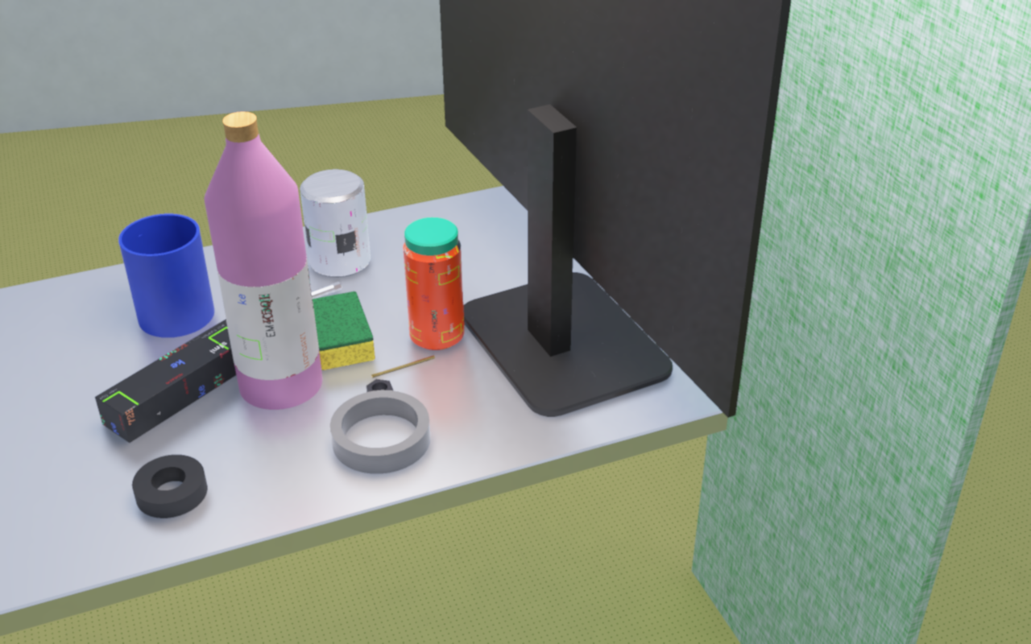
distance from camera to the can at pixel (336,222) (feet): 4.6
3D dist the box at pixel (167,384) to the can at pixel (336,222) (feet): 0.9
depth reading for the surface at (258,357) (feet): 4.0
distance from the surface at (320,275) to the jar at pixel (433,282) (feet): 0.8
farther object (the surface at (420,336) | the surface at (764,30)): surface at (420,336)
